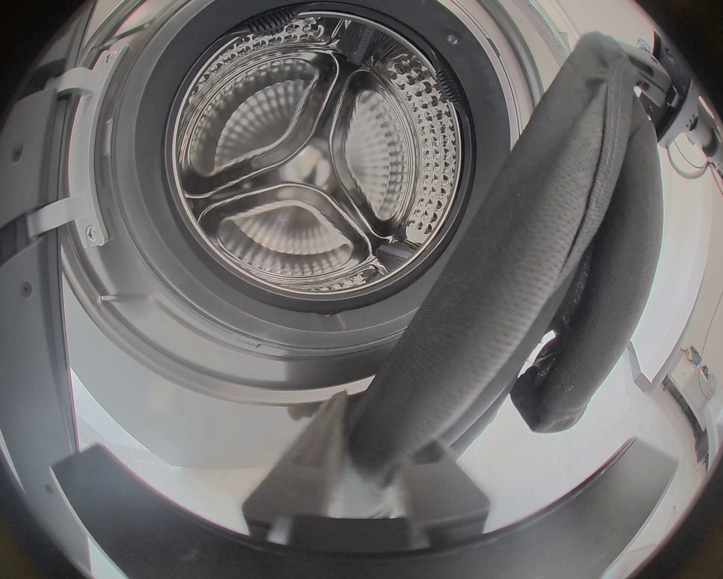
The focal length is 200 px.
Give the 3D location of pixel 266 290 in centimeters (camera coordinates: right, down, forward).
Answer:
(-9.6, 0.0, 18.8)

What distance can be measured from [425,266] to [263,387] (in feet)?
0.750

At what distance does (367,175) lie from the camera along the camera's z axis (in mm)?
395

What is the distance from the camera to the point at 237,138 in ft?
0.869

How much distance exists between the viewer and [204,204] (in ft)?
0.964

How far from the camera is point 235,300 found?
14.0 centimetres

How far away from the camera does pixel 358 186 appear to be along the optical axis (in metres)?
0.394

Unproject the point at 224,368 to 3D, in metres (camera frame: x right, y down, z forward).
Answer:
(-0.114, 0.065, 0.137)

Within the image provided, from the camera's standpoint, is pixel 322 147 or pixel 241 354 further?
pixel 322 147

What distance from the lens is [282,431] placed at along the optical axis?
0.181 m

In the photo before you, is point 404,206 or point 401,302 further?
point 404,206

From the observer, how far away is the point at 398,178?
0.422 m

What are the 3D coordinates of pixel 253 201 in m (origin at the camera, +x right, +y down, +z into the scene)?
(-0.207, -0.171, 0.331)

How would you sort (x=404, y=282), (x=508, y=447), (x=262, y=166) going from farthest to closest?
(x=508, y=447) → (x=262, y=166) → (x=404, y=282)

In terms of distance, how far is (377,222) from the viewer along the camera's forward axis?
1.524ft

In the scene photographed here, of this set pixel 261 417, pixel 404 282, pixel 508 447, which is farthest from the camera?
pixel 508 447

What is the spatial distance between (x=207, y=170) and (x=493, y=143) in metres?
0.449

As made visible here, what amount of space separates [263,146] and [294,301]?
12.04 inches

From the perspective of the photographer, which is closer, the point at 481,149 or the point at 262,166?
the point at 481,149

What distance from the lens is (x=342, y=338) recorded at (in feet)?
0.569

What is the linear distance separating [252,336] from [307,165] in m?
0.332

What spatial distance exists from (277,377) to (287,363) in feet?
0.065

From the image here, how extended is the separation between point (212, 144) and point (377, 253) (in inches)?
16.48
